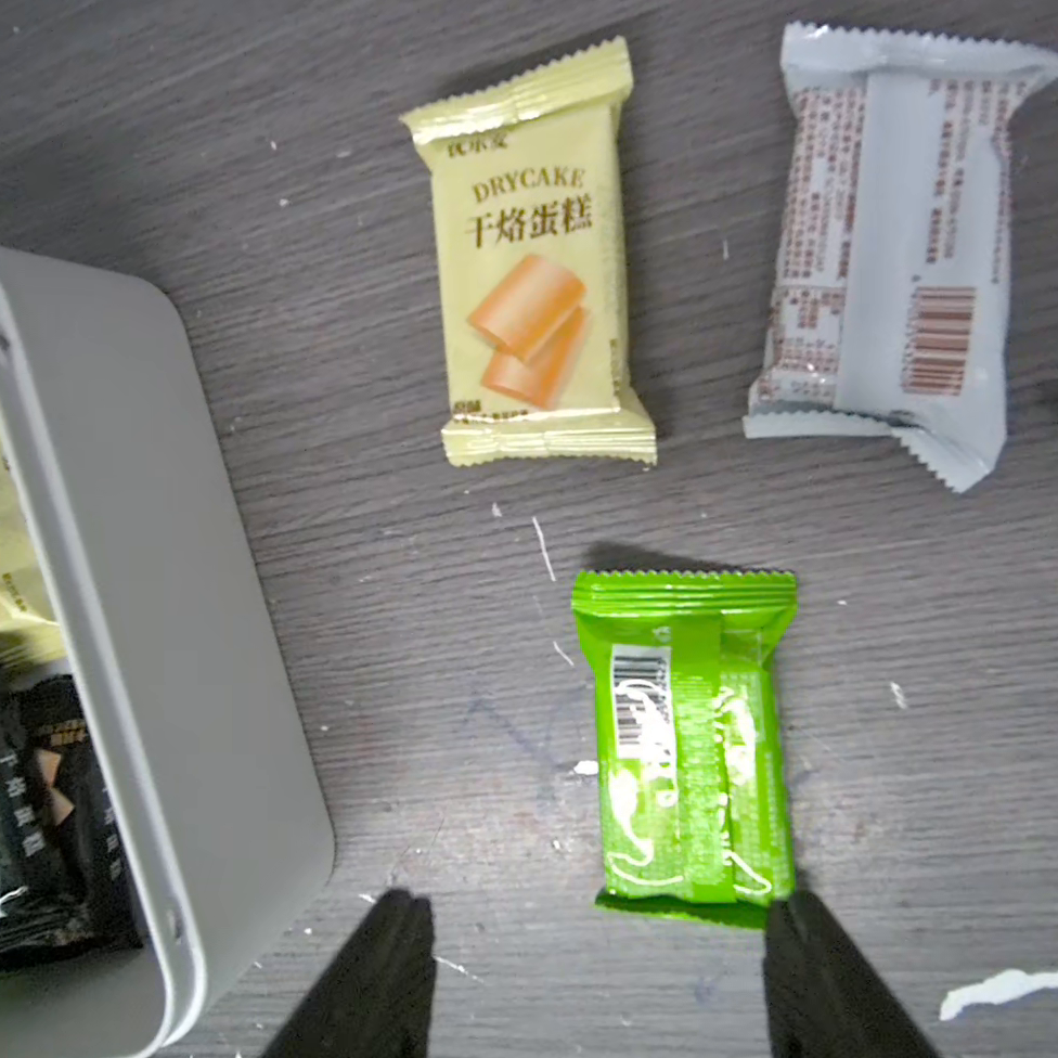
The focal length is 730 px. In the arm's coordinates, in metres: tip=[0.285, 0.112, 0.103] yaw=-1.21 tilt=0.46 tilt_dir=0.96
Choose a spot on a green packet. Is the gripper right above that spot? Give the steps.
Green packet: at (682, 635)
Spot straight below the gripper: (716, 707)
Gap right in the image ≈ -0.010 m
Gap up in the image ≈ 0.014 m
Image right, in the arm's axes = (cos(yaw), sin(yaw)) = (cos(-1.21), sin(-1.21)) = (0.353, -0.936)
Image up, in the arm's axes = (-sin(yaw), cos(yaw)) = (0.936, 0.353)
Move = gap right × image right + gap up × image up = -0.010 × (0.353, -0.936) + 0.014 × (0.936, 0.353) = (0.010, 0.014) m
Target = tip + move = (0.285, 0.112) + (0.010, 0.014) = (0.295, 0.126) m
Length of the move = √(0.010² + 0.014²) = 0.017 m
Lined up (within 0.02 m)? 0.017 < 0.02, so yes
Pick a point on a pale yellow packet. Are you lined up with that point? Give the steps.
Pale yellow packet: at (515, 143)
Spot straight below the gripper: (716, 707)
Gap right in the image ≈ -0.049 m
Gap up in the image ≈ 0.122 m
Image right, in the arm's axes = (cos(yaw), sin(yaw)) = (cos(-1.21), sin(-1.21)) = (0.353, -0.936)
Image up, in the arm's axes = (-sin(yaw), cos(yaw)) = (0.936, 0.353)
Move = gap right × image right + gap up × image up = -0.049 × (0.353, -0.936) + 0.122 × (0.936, 0.353) = (0.097, 0.089) m
Target = tip + move = (0.285, 0.112) + (0.097, 0.089) = (0.382, 0.201) m
Length of the move = √(0.097² + 0.089²) = 0.132 m
Lined up (within 0.02 m)? 0.132 ≥ 0.02, so no
